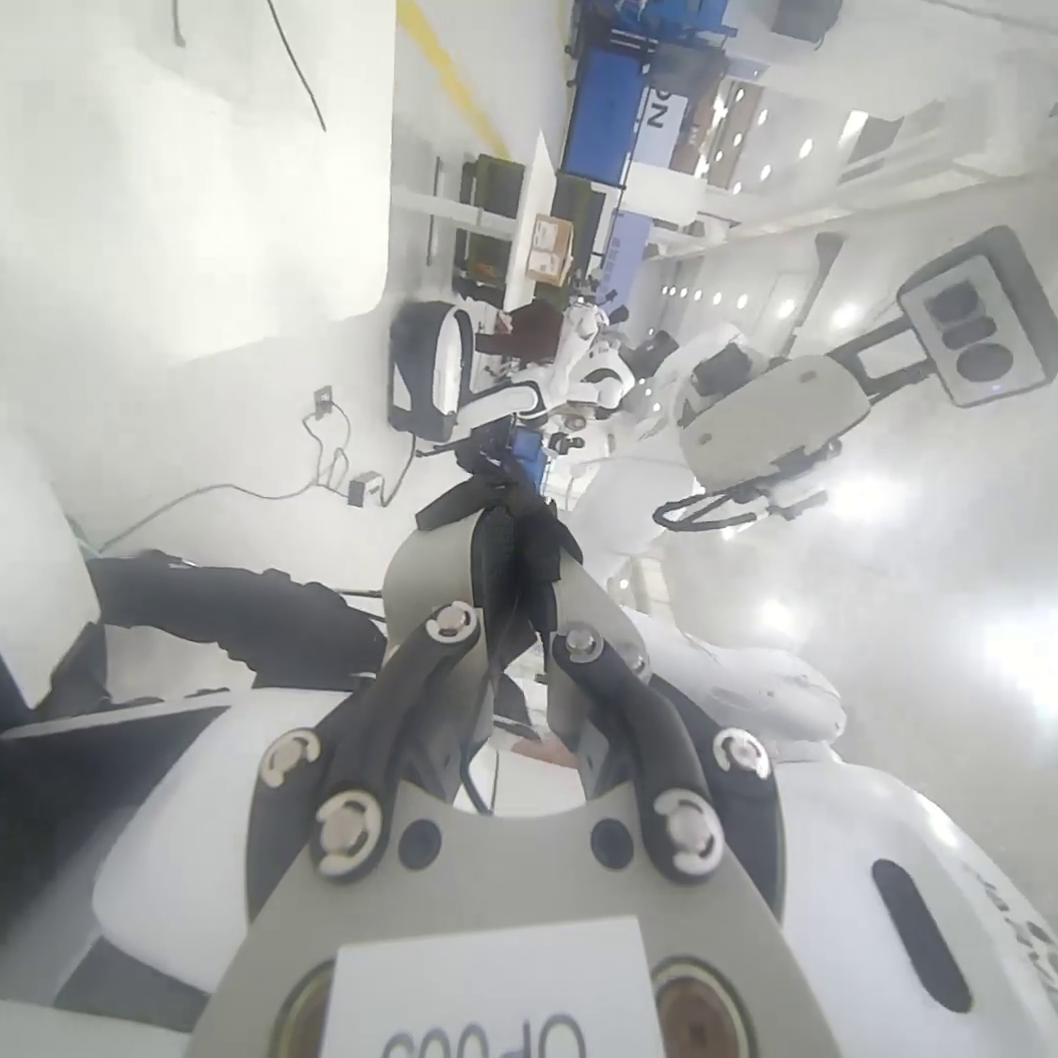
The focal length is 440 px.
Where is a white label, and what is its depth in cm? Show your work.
Location: (567, 990)
Edges: (333, 987), (650, 987)
Apparent size = 650 - 333 = 317 px
Real size ≈ 3.4 cm
Depth = focal length * real size / apparent size = 440 * 3.4 / 317 = 4.7 cm
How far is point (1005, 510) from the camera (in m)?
3.246
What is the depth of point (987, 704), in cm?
322.2
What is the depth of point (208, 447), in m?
1.242
